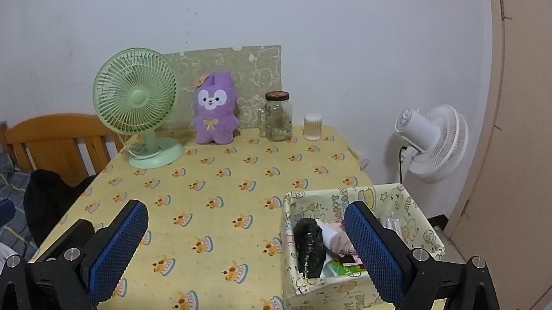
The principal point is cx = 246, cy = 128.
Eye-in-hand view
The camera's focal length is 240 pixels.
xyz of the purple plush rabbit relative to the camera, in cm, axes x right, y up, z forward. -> (-8.8, 3.8, 71.6)
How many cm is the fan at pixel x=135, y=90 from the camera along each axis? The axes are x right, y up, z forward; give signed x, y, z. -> (-25.1, 10.2, 50.3)
